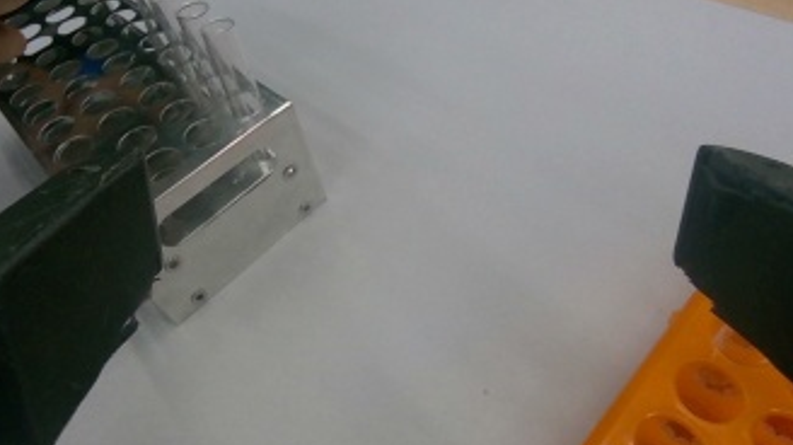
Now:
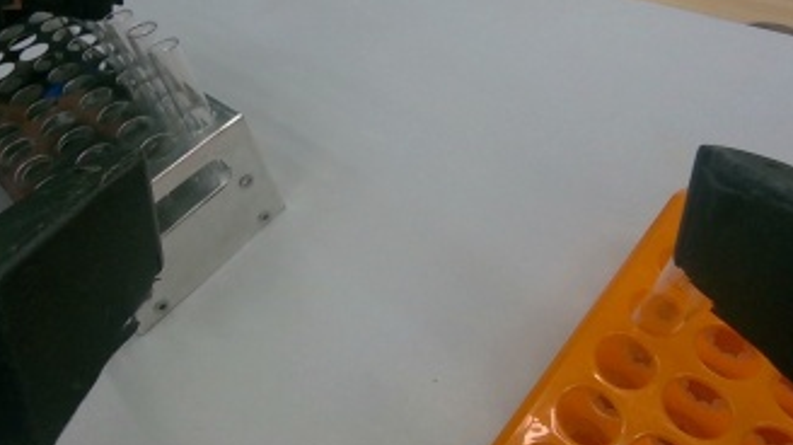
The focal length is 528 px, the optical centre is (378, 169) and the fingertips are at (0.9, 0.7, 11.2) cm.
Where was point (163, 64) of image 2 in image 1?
[212, 45]
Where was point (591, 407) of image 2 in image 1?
[661, 434]
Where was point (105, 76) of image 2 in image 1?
[145, 54]
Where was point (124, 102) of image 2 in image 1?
[167, 84]
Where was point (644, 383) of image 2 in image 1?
[729, 416]
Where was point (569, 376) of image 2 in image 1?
[648, 403]
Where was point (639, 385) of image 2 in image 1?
[723, 418]
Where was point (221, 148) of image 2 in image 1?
[268, 137]
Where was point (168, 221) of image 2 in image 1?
[209, 210]
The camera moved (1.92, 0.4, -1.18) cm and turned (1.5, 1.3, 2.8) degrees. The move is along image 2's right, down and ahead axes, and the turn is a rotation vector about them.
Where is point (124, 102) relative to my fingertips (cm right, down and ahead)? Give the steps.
Match in image 1: (167, 84)
Lens distortion: small
Corrected for the turn = (167, 84) rotated by (-1.5, -1.3, -2.8) degrees = (150, 108)
Parallax in x = 150 - 124 = 26 px
Pixels from centre = 150 - 378 = -228 px
Depth = (focal length * move right - pixels from centre * move ahead) / parallax = (528 * 1.92 - (-228) * (-1.18)) / 26 = (1013.76 - 269.04) / 26 = 744.72 / 26 = 28.6 cm
Right of the camera = (x - centre x) * depth / focal length = (124 - 378) * 28.6 / 528 = -13.8 cm
Down from the camera = (y - centre y) * depth / focal length = (102 - 169) * 28.6 / 528 = -3.6 cm
From the fingertips = (right, down, depth) - fingertips = (-13.8, -3.6, 28.6) - (0.9, 0.7, 11.2) = (-14.7, -4.3, 17.4) cm
If I closed now, would that point be between the fingertips? no
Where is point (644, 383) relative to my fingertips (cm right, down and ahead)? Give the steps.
Match in image 1: (729, 416)
Lens distortion: small
Corrected for the turn = (729, 416) rotated by (-1.5, -1.3, -2.8) degrees = (728, 412)
Parallax in x = 728 - 644 = 84 px
Pixels from centre = 728 - 378 = 350 px
Depth = (focal length * move right - pixels from centre * move ahead) / parallax = (528 * 1.92 - 350 * (-1.18)) / 84 = (1013.76 - (-413)) / 84 = 1426.76 / 84 = 17.0 cm
Right of the camera = (x - centre x) * depth / focal length = (644 - 378) * 17.0 / 528 = 8.6 cm
Down from the camera = (y - centre y) * depth / focal length = (383 - 169) * 17.0 / 528 = 6.9 cm
From the fingertips = (right, down, depth) - fingertips = (8.6, 6.9, 17.0) - (0.9, 0.7, 11.2) = (7.7, 6.2, 5.8) cm
If I closed now, would that point be between the fingertips? no
